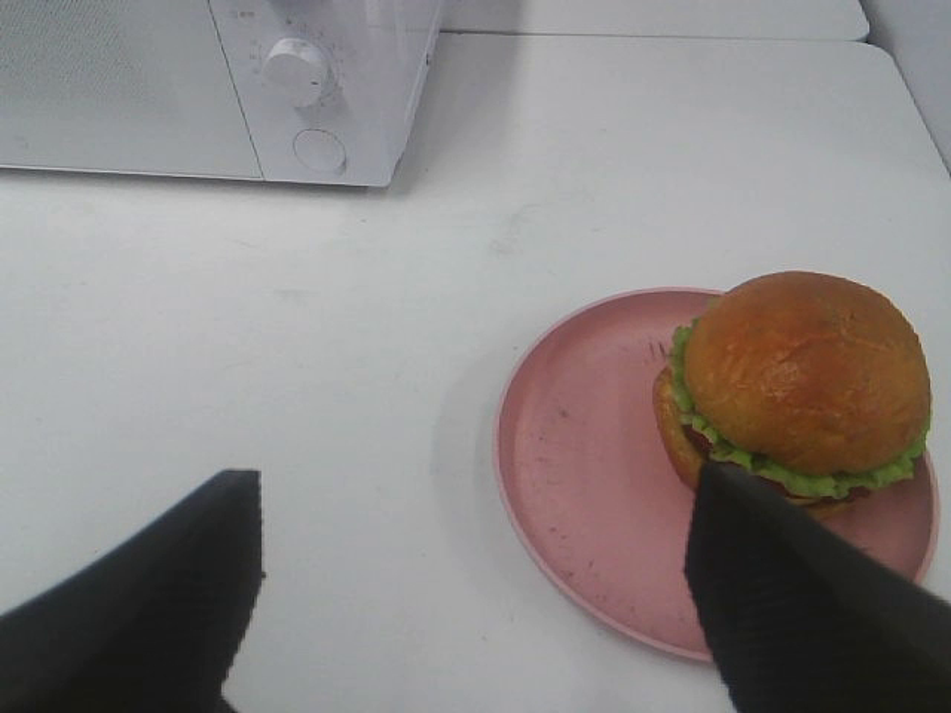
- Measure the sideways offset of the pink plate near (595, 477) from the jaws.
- Right by 0.067 meters.
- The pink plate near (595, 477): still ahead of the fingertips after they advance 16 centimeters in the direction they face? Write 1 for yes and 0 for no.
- 1
